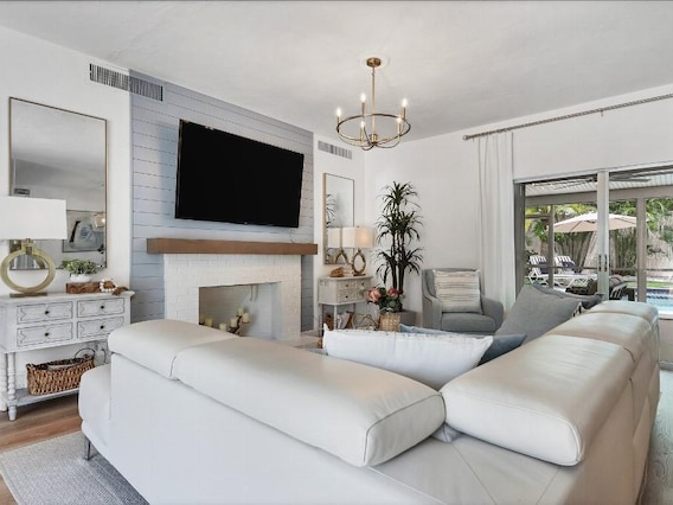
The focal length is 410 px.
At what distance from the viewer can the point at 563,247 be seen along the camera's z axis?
4.39 meters

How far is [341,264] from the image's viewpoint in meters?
5.32

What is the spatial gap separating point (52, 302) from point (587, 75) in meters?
4.41

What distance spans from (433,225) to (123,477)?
4.25m

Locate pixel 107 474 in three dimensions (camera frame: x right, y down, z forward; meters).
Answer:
(-1.03, 1.00, 1.84)

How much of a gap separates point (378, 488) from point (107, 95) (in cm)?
354

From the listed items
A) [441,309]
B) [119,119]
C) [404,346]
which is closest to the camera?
[404,346]

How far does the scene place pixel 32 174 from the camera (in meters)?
2.81

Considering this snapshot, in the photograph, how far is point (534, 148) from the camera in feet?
14.5

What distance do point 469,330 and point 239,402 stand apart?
331cm

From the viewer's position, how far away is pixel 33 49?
2.85 meters

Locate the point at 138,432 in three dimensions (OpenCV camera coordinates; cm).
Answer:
(-72, 65, 148)

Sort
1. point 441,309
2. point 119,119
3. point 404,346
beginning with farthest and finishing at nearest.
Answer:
point 441,309
point 119,119
point 404,346

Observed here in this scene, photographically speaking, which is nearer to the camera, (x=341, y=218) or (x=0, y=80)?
(x=0, y=80)

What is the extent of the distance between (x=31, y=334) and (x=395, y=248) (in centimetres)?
387

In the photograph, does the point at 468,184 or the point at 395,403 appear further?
the point at 468,184

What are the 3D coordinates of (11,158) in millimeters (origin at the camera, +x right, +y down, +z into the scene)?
(-2170, -629, 2726)

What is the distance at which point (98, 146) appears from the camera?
125 inches

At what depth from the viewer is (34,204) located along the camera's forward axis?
2545 mm

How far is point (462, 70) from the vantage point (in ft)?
10.8

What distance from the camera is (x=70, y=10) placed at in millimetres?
2499

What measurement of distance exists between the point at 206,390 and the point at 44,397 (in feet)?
7.13

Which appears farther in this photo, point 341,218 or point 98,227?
point 341,218
